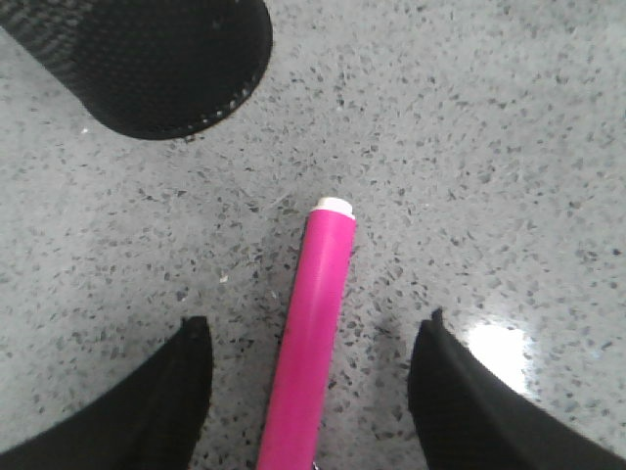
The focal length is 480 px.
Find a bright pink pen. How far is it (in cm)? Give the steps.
Location: (296, 401)
Edges: (284, 331), (332, 341)
Apparent size = √((332 - 284)² + (341 - 331)²) = 49 px
True size ≈ 1.5 cm
Depth = focal length · true size / apparent size = 480 · 1.5 / 49 = 14.7 cm
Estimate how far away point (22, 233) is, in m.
0.179
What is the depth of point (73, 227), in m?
0.177
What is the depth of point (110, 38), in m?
0.135
